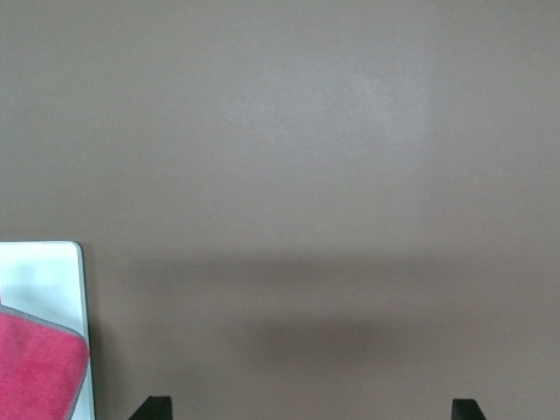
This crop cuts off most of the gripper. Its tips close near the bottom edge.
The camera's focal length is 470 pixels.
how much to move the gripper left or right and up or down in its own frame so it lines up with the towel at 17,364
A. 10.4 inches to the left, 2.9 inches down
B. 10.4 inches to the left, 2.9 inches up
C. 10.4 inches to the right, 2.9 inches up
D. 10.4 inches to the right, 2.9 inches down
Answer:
A. 10.4 inches to the left, 2.9 inches down
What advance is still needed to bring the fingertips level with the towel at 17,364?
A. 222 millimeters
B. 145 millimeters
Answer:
A. 222 millimeters
